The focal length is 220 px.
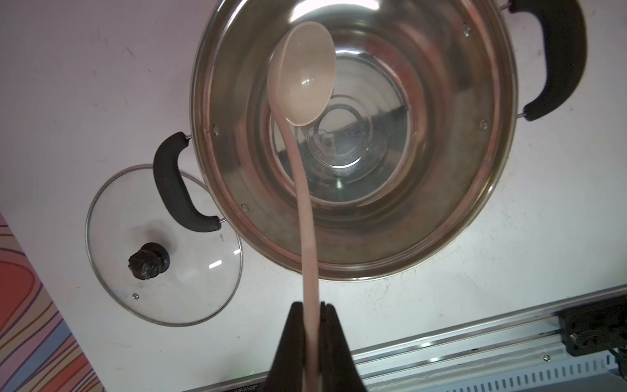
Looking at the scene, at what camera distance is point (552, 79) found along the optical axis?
171mm

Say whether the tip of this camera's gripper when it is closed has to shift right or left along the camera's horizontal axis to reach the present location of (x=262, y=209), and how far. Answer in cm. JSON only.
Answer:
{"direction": "left", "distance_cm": 5.6}

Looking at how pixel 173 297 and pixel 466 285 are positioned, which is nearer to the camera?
pixel 466 285

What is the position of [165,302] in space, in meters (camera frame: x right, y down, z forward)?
(-0.247, 0.169, 0.362)

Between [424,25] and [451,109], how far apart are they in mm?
81

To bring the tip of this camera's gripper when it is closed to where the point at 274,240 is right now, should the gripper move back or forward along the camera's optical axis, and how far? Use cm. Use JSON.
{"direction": "forward", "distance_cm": 12.2}

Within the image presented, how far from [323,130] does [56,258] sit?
476 millimetres

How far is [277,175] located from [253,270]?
15.3cm

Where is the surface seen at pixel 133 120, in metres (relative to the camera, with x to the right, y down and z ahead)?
(-0.255, -0.095, 0.307)

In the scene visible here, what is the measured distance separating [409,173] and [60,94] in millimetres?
492

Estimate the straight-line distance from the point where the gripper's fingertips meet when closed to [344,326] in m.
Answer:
0.306

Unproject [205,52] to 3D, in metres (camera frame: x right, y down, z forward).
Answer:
(-0.091, -0.110, 0.183)

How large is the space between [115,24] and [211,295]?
0.379 meters

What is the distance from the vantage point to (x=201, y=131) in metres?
0.195

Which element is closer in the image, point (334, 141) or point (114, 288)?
point (334, 141)

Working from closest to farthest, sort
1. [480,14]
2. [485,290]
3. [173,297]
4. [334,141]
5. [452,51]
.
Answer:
[480,14]
[452,51]
[334,141]
[485,290]
[173,297]

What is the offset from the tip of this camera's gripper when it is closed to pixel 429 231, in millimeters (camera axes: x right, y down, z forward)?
(113, -15, 122)

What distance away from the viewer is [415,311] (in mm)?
342

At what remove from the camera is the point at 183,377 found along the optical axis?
39.5cm

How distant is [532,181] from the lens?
0.961 ft

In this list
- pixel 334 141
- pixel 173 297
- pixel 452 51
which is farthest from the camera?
pixel 173 297

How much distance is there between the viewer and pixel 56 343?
395 mm

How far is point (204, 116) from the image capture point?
19.6 cm

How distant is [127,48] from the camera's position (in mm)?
289

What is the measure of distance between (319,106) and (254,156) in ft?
0.302

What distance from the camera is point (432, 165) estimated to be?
0.852ft
